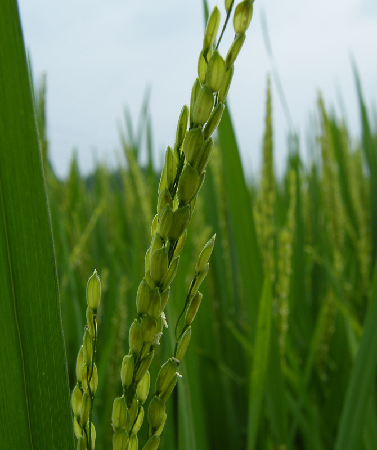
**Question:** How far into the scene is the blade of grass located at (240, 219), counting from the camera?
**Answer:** 8.4 inches

